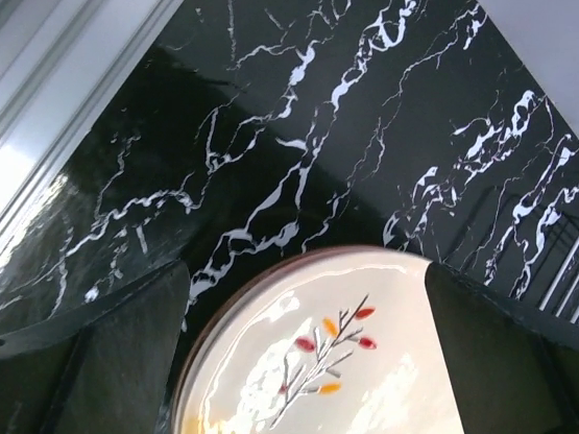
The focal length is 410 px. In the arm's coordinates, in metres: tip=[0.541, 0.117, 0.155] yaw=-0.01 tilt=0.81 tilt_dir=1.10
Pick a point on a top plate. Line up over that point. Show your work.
Top plate: at (319, 368)
Where the gripper would land: (223, 217)
Offset right in the image ≈ 0.037 m
Offset up in the image ≈ -0.081 m
Image right, in the arm's axes = (cos(yaw), sin(yaw)) = (cos(-0.01), sin(-0.01)) = (1.000, -0.010)
Image up, in the arm's axes = (-sin(yaw), cos(yaw)) = (0.010, 1.000)
Move = offset right × image right + offset up × image up = 0.037 × (1.000, -0.010) + (-0.081) × (0.010, 1.000) = (0.036, -0.081) m
New position = tip + move = (0.541, 0.117) + (0.036, -0.081) = (0.577, 0.036) m
Length of the move = √(0.036² + (-0.081)²) = 0.089 m
Lined up already (within 0.02 m)? 0.089 ≥ 0.02, so no
